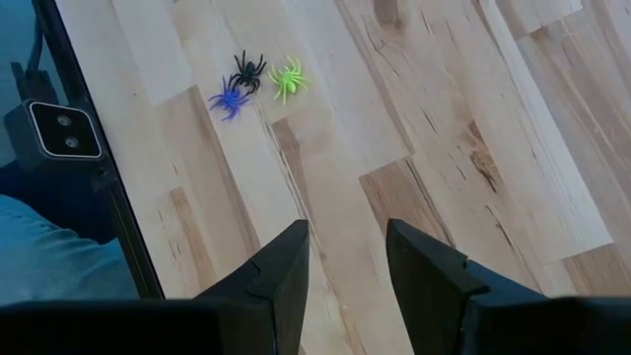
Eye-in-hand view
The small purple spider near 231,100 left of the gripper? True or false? true
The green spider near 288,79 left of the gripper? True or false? true
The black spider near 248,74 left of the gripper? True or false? true
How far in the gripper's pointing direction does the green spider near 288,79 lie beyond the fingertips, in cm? Around 15.6 centimeters forward.
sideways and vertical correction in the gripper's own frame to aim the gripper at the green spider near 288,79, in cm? You'd move 3.6 centimeters left and 4.0 centimeters up.
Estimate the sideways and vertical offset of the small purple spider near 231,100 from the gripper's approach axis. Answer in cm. Move 8.2 centimeters left and 2.4 centimeters up.
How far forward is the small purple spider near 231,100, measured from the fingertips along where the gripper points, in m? Approximately 0.161 meters.
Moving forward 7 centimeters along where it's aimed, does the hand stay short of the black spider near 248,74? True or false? true
